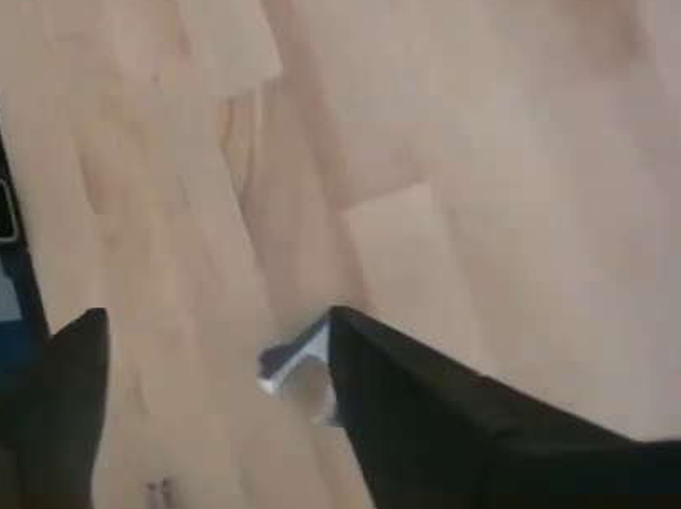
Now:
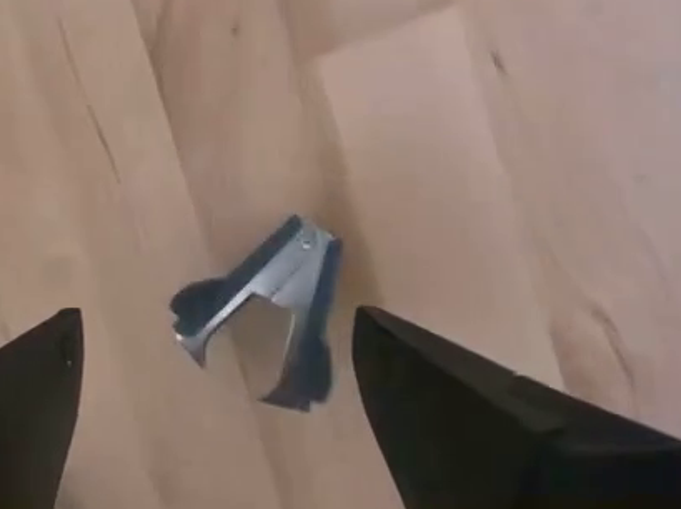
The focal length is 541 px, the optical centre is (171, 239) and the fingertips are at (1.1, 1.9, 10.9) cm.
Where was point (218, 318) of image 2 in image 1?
[288, 370]
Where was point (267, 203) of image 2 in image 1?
[314, 297]
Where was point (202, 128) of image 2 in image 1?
[273, 250]
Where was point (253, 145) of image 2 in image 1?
[305, 261]
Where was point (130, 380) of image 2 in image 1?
[223, 412]
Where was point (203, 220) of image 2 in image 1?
[273, 307]
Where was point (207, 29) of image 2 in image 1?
[275, 188]
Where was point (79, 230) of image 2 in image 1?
[189, 312]
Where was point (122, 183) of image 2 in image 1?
[219, 283]
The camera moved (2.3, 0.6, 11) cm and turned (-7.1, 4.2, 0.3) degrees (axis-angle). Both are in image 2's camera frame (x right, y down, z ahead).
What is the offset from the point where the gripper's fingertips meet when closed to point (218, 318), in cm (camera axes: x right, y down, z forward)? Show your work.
In image 1: (288, 370)
Lens distortion: small
Without the rotation = (288, 370) rotated by (7.1, -4.2, -0.3) degrees = (245, 299)
Shift in x = 245 − 218 = 27 px
Pixels from centre = 245 − 171 = 74 px
Depth = (focal length × move right − pixels from centre × move ahead) / shift = (541 × 2.3 − 74 × 11) / 27 = (1244.3 − 814) / 27 = 430.3 / 27 = 15.9 cm
Right of the camera = (x − centre x) × depth / focal length = (218 − 171) × 15.9 / 541 = 1.4 cm
Down from the camera = (y − centre y) × depth / focal length = (318 − 239) × 15.9 / 541 = 2.3 cm
From the fingertips = (right, down, depth) − fingertips = (1.4, 2.3, 15.9) − (1.1, 1.9, 10.9) = (0.3, 0.4, 5.0) cm
Between the fingers? no
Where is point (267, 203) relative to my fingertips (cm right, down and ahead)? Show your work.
In image 1: (314, 297)
Lens distortion: small
Without the rotation = (314, 297) rotated by (7.1, -4.2, -0.3) degrees = (272, 229)
Shift in y = 229 − 203 = 26 px
Pixels from centre = 229 − 239 = -10 px
Depth = (focal length × move down − pixels from centre × move ahead) / shift = (541 × 0.6 − (-10) × 11) / 26 = (324.6 − (-110)) / 26 = 434.6 / 26 = 16.7 cm
Right of the camera = (x − centre x) × depth / focal length = (267 − 171) × 16.7 / 541 = 3.0 cm
Down from the camera = (y − centre y) × depth / focal length = (203 − 239) × 16.7 / 541 = -1.1 cm
From the fingertips = (right, down, depth) − fingertips = (3.0, -1.1, 16.7) − (1.1, 1.9, 10.9) = (1.9, -3.0, 5.8) cm
Between the fingers? no
